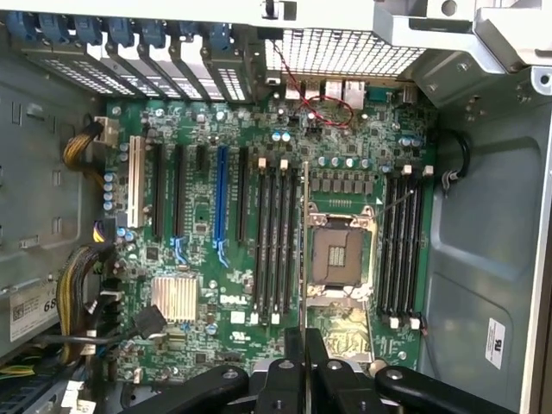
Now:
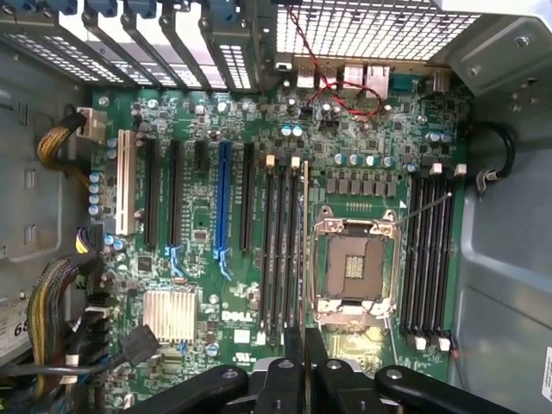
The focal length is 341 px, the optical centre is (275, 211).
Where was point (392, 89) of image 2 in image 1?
[369, 100]
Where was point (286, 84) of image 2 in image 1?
[276, 95]
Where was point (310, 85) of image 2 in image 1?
[297, 97]
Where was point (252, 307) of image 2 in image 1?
[246, 291]
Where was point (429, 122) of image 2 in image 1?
[402, 129]
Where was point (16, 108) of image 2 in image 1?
[47, 119]
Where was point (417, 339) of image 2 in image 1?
[391, 319]
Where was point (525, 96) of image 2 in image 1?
[477, 108]
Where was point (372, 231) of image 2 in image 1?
[352, 224]
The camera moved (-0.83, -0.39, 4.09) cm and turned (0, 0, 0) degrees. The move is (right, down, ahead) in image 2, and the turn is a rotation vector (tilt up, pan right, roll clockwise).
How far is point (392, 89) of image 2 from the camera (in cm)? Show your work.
Same point in image 1: (369, 100)
Lens distortion: small
Without the rotation = (369, 100) rotated by (0, 0, 0) degrees = (369, 100)
Shift in x = 369 - 392 = -23 px
Pixels from centre = 369 - 275 = 94 px
Depth = (focal length * move right - pixels from centre * move ahead) / shift = (341 * (-0.83) - 94 * 4.09) / (-23) = (-283.03 - 384.46) / (-23) = -667.49 / (-23) = 29.0 cm
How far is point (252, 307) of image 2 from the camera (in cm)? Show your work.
Same point in image 1: (246, 291)
Lens distortion: small
Without the rotation = (246, 291) rotated by (0, 0, 0) degrees = (246, 291)
Shift in y = 291 - 307 = -16 px
Pixels from centre = 291 - 211 = 80 px
Depth = (focal length * move down - pixels from centre * move ahead) / shift = (341 * (-0.39) - 80 * 4.09) / (-16) = (-132.99 - 327.2) / (-16) = -460.19 / (-16) = 28.8 cm
